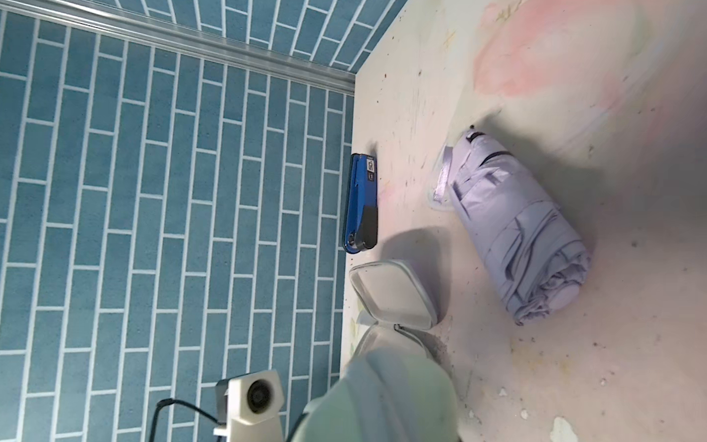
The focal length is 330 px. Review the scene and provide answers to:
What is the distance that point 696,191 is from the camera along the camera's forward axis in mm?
161

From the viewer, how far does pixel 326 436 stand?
0.254 feet

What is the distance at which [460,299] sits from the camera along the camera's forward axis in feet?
1.056

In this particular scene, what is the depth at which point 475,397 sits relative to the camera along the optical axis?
0.291m

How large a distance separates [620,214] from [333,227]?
0.566m

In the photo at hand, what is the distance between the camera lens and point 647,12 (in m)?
0.191

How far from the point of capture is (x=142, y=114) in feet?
2.049

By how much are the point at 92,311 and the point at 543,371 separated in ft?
2.188

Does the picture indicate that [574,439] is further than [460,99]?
No

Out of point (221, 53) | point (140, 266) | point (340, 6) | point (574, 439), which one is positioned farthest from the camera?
point (221, 53)

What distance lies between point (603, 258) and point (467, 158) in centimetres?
12.2

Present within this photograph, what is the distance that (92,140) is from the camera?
0.597m

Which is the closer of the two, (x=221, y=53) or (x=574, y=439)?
(x=574, y=439)

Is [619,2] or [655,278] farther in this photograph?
[619,2]

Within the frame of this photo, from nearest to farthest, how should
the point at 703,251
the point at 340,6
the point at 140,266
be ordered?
1. the point at 703,251
2. the point at 340,6
3. the point at 140,266

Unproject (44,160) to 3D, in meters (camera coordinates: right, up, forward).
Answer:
(-0.505, 0.090, 0.572)

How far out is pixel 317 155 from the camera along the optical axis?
72.5 cm

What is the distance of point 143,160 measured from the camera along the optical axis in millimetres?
618

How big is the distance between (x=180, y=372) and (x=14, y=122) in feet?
1.527

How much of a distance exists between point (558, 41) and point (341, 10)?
1.341 ft

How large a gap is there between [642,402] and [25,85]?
85.2 centimetres

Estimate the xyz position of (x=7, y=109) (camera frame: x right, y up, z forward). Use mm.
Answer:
(-551, 165, 564)

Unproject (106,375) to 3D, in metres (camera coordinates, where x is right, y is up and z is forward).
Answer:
(-0.414, -0.243, 0.570)
